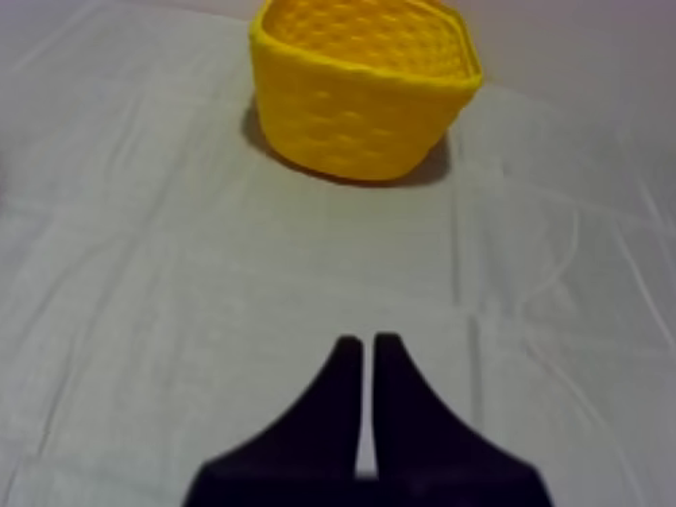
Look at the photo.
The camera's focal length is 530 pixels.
Question: Judging by depth only, is the point at column 537, row 252 nearer to the viewer than the point at column 454, row 345? Reply YES or NO.
Answer: NO

Question: Would you say the point at column 327, row 111 sits under 60 centimetres away from the camera? Reply YES or NO.
Answer: YES

Question: Between the point at column 92, row 55 and the point at column 537, row 252, how far is it? Round it. Say it as you would aloud.
Answer: Forty-seven centimetres

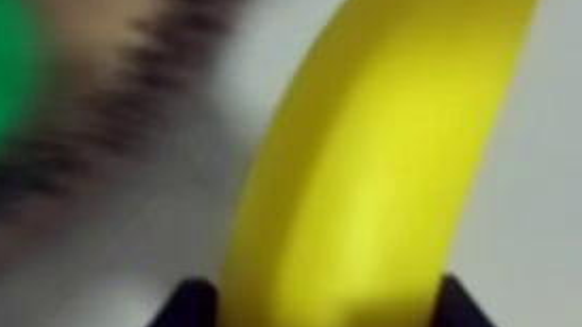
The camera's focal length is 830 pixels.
Question: Judging by depth only, is the point at column 568, row 45 nearer to the viewer than the point at column 387, row 192? Reply YES or NO.
Answer: NO

Question: Would you say the point at column 41, row 255 sits under 11 centimetres away from the camera? Reply YES or NO.
Answer: NO

Question: Between the point at column 387, row 192 and the point at column 143, row 66, how far is it? Round it. Say it as you would aloud.
Answer: Sixteen centimetres

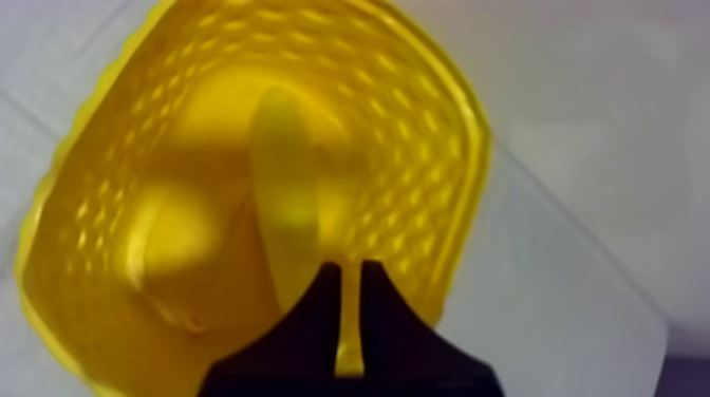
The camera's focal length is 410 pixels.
Question: Judging by depth only, is the point at column 639, row 335 nearer to the viewer than the point at column 685, row 211? Reply YES or NO.
Answer: NO

Question: Would you say the point at column 635, row 145 sits under 40 centimetres away from the camera? Reply YES or NO.
Answer: YES

Question: Between the point at column 639, row 335 and the point at column 685, row 211, how far is it? Round it. Say it as you would aloud.
Answer: Twenty-five centimetres

